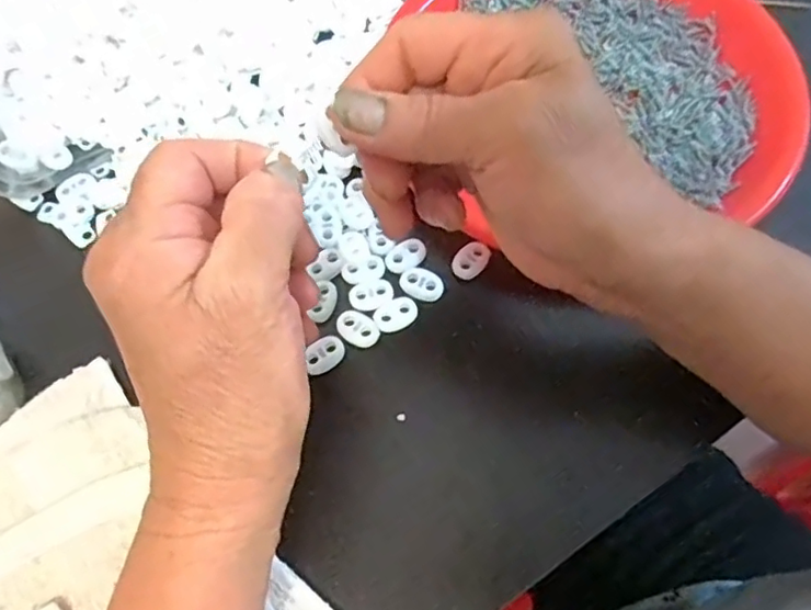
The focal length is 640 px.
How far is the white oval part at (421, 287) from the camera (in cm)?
32.6
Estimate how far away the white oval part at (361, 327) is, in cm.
31.7
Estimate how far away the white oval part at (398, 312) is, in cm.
31.9
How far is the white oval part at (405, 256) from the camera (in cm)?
33.1
